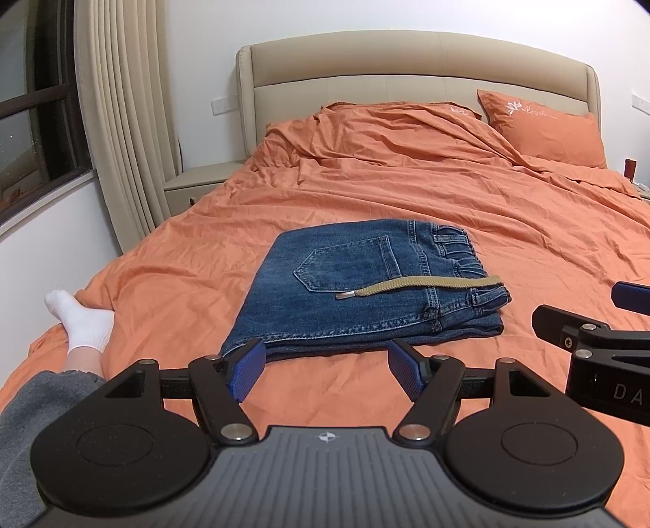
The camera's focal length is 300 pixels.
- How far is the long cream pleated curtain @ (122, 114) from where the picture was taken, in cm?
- Looks like 103.7 cm.
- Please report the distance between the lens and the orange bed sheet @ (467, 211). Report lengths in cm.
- About 59.9 cm.
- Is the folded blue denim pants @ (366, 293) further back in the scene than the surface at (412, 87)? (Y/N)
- N
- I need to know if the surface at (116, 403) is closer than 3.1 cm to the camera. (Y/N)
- N
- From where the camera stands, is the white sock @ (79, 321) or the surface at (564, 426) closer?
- The surface at (564, 426) is nearer the lens.
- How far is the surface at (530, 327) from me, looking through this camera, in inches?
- 12.9 in.
